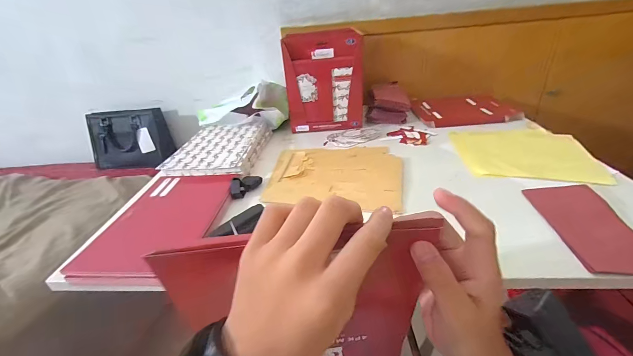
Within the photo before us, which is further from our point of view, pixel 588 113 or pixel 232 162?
pixel 588 113

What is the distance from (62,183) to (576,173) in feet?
4.433

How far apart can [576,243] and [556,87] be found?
1104mm

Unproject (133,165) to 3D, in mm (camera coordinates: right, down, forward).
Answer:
(-659, -46, 1025)

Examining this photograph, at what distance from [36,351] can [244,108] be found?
25.65 inches

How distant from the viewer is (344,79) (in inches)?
29.13

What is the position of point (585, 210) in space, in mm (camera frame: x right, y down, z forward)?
(418, 50, 443)

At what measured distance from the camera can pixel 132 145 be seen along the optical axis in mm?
1009

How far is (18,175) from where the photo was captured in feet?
3.178

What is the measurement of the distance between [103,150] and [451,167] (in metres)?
1.136

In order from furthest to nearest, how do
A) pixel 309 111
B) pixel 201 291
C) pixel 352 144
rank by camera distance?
pixel 309 111
pixel 352 144
pixel 201 291

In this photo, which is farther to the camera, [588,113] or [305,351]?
[588,113]

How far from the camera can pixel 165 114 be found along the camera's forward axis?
1057 mm

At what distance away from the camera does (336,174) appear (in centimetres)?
58.2

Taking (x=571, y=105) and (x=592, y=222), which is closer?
(x=592, y=222)

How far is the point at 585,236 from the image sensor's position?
42.3 centimetres

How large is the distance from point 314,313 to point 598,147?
1560 mm

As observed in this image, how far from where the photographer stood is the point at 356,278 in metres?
0.146

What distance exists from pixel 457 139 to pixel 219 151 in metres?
0.576

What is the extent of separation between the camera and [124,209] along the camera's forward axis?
20.92 inches

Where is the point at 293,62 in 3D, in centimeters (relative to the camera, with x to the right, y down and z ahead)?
(-5.9, -29.3, 72.4)

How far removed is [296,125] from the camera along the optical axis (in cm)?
80.7

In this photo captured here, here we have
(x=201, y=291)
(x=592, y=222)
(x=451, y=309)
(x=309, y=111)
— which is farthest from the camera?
(x=309, y=111)
